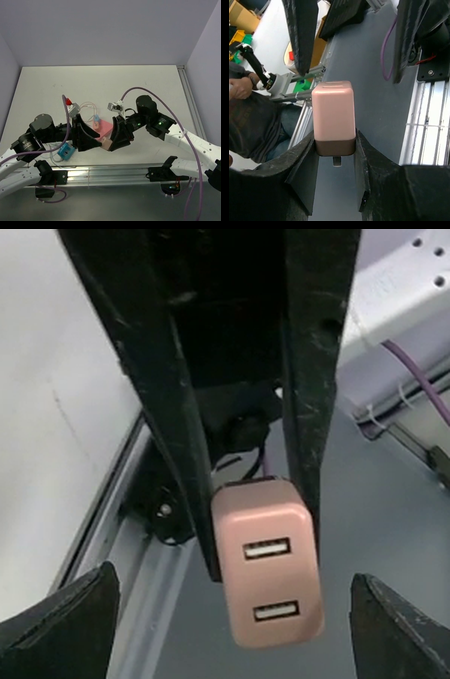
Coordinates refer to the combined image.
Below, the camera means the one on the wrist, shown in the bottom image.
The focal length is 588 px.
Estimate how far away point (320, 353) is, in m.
0.162
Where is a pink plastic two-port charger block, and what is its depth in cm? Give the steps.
Position in the image: (266, 577)
Endpoints: (255, 480), (282, 645)
Size in the image = sqrt((282 - 255)**2 + (645 - 480)**2) = 167 px
Actual size ~ 4.8 cm
Distance = focal length * actual size / size in the image = 588 * 4.8 / 167 = 16.9 cm
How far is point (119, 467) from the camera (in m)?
0.538
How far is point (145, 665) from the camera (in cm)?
46.7
